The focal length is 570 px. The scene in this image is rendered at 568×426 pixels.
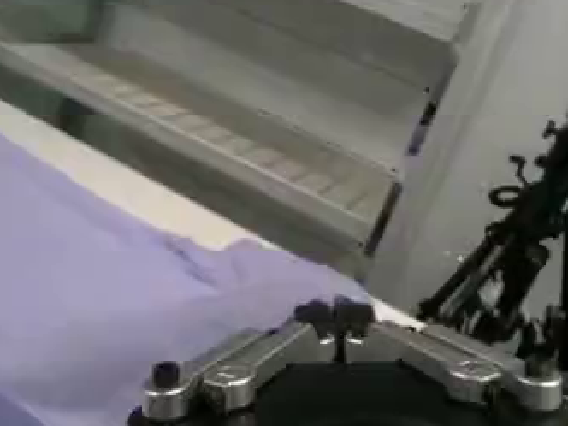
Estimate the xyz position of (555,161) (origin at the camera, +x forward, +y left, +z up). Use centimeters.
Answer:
(97.1, -48.1, 9.0)

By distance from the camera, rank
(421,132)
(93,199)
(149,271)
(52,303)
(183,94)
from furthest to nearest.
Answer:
(183,94) → (421,132) → (93,199) → (149,271) → (52,303)

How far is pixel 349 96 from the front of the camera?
131.6 centimetres

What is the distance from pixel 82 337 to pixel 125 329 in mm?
33

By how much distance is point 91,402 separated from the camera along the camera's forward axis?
1.151 feet

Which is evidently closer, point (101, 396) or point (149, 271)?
point (101, 396)

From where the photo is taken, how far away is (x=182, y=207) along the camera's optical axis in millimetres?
637

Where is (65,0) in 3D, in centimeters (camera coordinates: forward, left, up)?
(137.2, 52.2, 50.9)

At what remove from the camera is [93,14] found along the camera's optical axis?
1473 millimetres

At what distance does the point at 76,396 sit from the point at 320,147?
39.68 inches

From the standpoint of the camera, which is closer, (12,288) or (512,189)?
(12,288)

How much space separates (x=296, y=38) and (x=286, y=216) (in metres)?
0.428

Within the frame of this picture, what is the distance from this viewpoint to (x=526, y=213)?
3.222ft

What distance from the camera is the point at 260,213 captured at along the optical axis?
1422mm

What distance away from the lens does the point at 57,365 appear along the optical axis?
1.214 ft

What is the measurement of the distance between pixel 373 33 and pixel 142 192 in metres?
0.817

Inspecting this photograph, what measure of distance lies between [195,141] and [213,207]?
0.421 meters

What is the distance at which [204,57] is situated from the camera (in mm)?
1438

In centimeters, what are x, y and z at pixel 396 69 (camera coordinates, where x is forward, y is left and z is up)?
(126.0, -25.5, 32.5)

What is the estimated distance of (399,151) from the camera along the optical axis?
4.227 ft

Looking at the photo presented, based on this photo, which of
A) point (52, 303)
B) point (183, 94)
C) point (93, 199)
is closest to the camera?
point (52, 303)

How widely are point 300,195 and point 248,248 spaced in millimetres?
419
